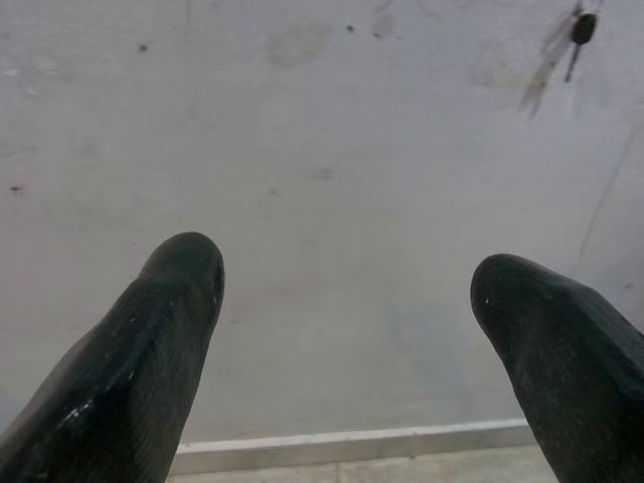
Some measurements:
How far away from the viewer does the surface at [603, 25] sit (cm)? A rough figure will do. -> Depth: 53 centimetres.
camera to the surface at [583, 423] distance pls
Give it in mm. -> Maybe 65 millimetres.
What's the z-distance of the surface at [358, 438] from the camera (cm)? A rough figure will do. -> Looks like 86 centimetres.
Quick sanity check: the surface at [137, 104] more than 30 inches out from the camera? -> no
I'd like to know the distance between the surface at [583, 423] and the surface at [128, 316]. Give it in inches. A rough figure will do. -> Around 3 inches, point to point.
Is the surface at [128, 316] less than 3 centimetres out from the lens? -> no
